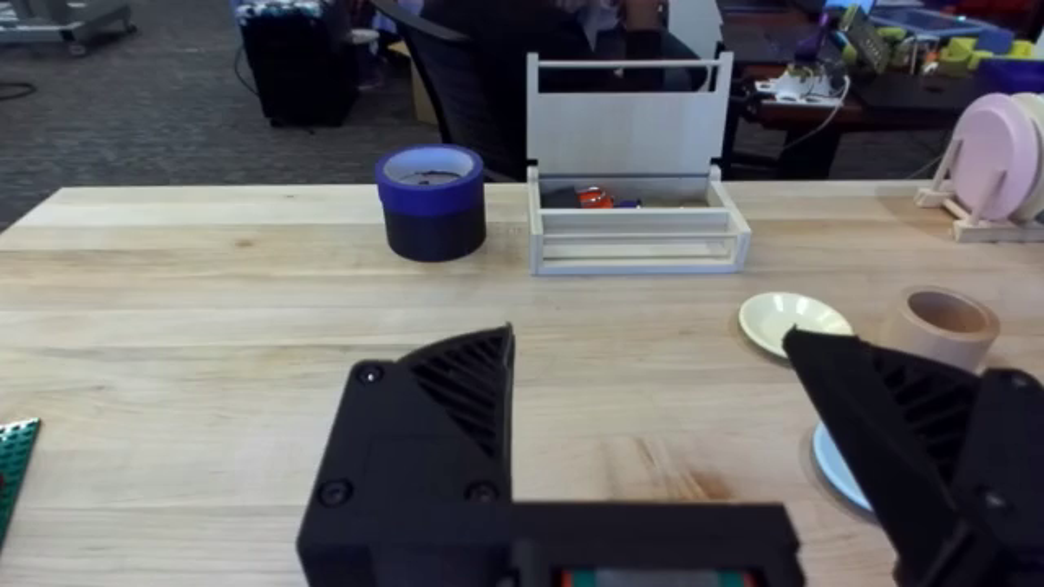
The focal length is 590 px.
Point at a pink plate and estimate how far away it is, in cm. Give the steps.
Location: (995, 131)
Edge pixels: (993, 219), (998, 95)
Size in pixels = √((998 - 993)² + (219 - 95)²) = 124 px
Real size ≈ 11.0 cm
Distance = focal length × real size / size in pixels = 590 × 11.0 / 124 = 52.3 cm
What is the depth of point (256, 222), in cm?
59.9
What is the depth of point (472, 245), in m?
0.546
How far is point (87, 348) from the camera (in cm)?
44.9
